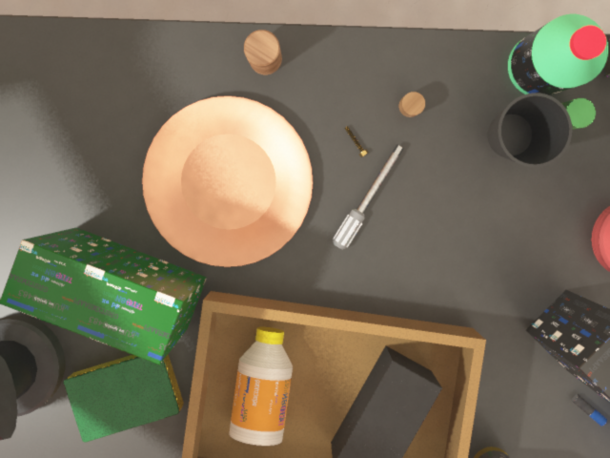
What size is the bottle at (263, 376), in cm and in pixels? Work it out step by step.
Real size ≈ 12.6 cm
Opposite edges: (254, 444), (270, 327)
Size in the image = √((270 - 254)² + (444 - 327)²) = 118 px
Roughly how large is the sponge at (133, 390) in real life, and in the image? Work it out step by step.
Real size ≈ 11.6 cm
Opposite edges: (72, 409), (175, 378)
Size in the image = √((175 - 72)² + (409 - 378)²) = 108 px
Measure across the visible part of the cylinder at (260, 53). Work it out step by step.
Real size ≈ 3.5 cm
Opposite edges: (248, 60), (278, 44)
Size in the image = √((278 - 248)² + (60 - 44)²) = 34 px
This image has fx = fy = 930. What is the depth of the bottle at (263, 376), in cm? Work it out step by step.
Distance from the camera = focal length × real size / size in the image = 930 × 12.6 / 118 = 99.3 cm
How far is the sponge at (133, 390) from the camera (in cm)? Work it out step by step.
Distance from the camera = focal length × real size / size in the image = 930 × 11.6 / 108 = 99.9 cm
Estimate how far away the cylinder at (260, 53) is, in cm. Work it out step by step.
Distance from the camera = focal length × real size / size in the image = 930 × 3.5 / 34 = 95.7 cm
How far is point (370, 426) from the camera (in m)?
0.97
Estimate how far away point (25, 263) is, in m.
0.85
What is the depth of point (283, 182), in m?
1.04
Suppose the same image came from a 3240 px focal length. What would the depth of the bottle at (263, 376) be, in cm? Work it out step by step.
Distance from the camera = focal length × real size / size in the image = 3240 × 12.6 / 118 = 346.0 cm
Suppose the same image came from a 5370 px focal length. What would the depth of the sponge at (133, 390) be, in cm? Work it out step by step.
Distance from the camera = focal length × real size / size in the image = 5370 × 11.6 / 108 = 576.8 cm
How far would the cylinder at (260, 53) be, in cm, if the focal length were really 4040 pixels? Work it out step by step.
Distance from the camera = focal length × real size / size in the image = 4040 × 3.5 / 34 = 415.9 cm
